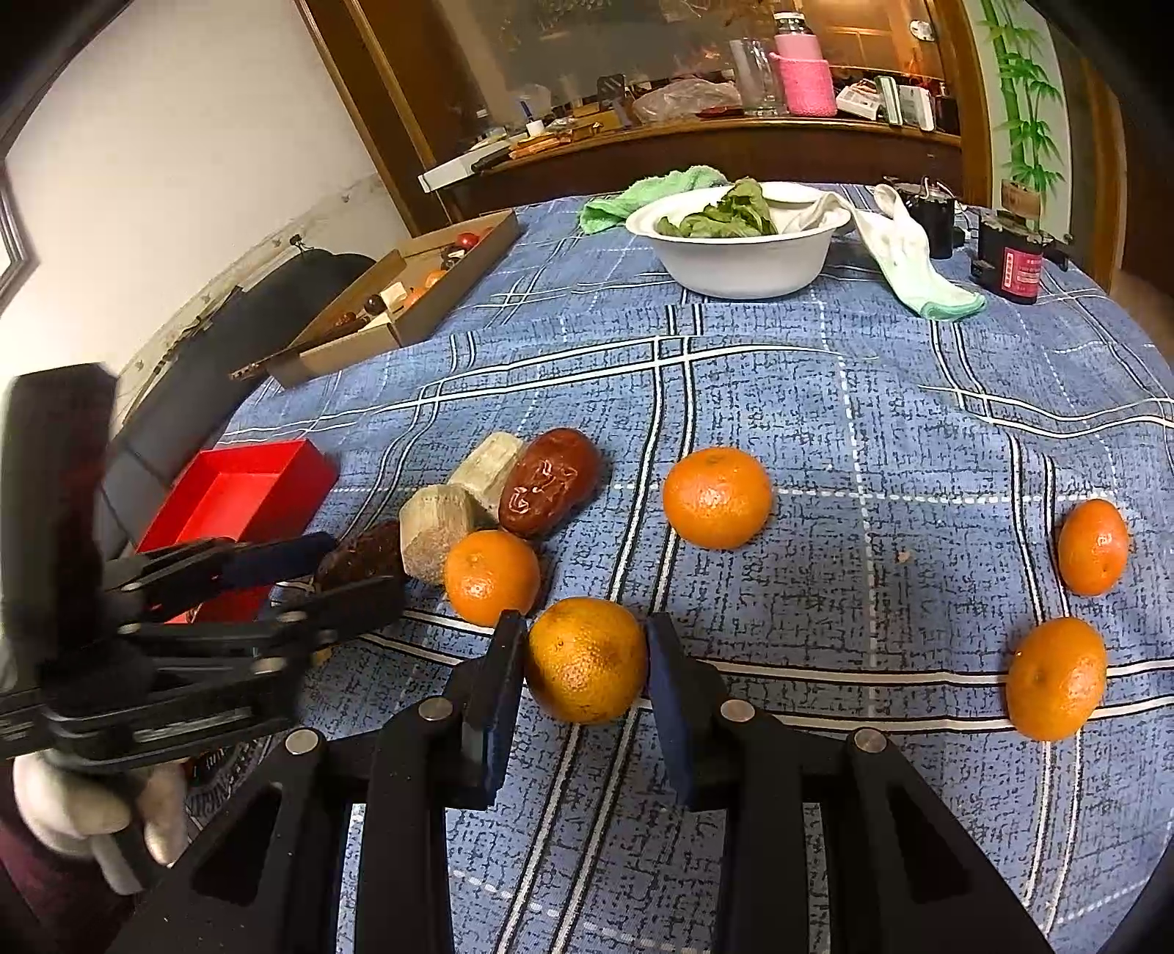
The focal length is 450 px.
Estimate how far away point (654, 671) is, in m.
0.10
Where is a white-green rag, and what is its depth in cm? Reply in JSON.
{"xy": [916, 265], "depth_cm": 19.8}
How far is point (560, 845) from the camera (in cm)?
10.3
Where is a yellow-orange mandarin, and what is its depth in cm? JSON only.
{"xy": [585, 658], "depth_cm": 10.1}
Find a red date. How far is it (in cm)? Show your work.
Position in the image: (549, 481)
Opposite edges: (516, 461), (579, 507)
Apparent span = sqrt((579 - 516)**2 + (507 - 461)**2) = 78 px
Real span ~ 3.0 cm
Distance from the camera = focal length * real span / apparent span = 450 * 3.0 / 78 = 17.3 cm
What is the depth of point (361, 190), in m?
1.18
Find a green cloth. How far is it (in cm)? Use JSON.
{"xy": [646, 191], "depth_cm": 40.4}
